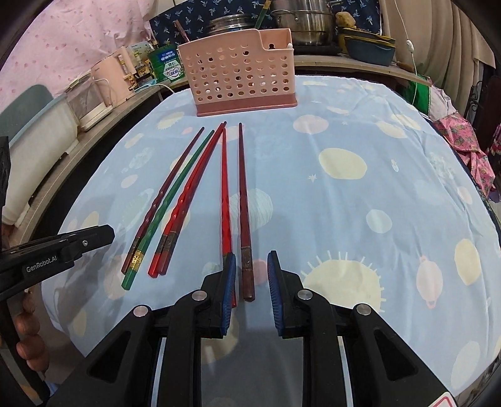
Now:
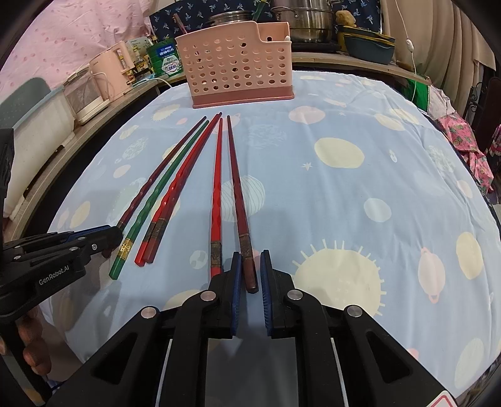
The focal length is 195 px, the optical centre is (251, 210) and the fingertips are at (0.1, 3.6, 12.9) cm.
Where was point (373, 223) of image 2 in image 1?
[374, 234]
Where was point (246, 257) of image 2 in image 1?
[246, 268]
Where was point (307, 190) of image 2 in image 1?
[312, 203]
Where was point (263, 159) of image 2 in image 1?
[269, 171]
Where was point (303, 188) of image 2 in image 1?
[308, 200]
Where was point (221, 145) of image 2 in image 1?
[226, 157]
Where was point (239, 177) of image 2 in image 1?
[246, 189]
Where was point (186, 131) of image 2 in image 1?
[191, 140]
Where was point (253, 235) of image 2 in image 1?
[259, 247]
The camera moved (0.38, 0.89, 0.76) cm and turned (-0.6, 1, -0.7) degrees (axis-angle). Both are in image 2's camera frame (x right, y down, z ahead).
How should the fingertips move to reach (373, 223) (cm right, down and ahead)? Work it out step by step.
Match in image 1: (374, 234)
Lens distortion: too large to triangulate
Estimated depth ≈ 12.3 cm
Right of the camera ≈ 9.0 cm
Down from the camera ≈ 0.9 cm
Offset = (right, down, depth) − fingertips = (9.0, 0.9, 12.3) − (0.1, 3.6, 12.9) = (8.9, -2.7, -0.6) cm
Is that point where the fingertips would close? no
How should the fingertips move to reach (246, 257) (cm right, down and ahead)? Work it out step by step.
Match in image 1: (246, 268)
Lens distortion: small
Without the rotation = (246, 268) rotated by (0.6, -1, 0.7) degrees = (242, 266)
Disparity in y = 266 − 257 = 9 px, too small to triangulate
Estimated depth ≈ 12.4 cm
Right of the camera = (x − centre x) × depth / focal length = (246 − 251) × 12.4 / 195 = -0.3 cm
Down from the camera = (y − centre y) × depth / focal length = (257 − 210) × 12.4 / 195 = 3.0 cm
Offset = (right, down, depth) − fingertips = (-0.3, 3.0, 12.4) − (0.1, 3.6, 12.9) = (-0.4, -0.6, -0.5) cm
Is that point where the fingertips would close? yes
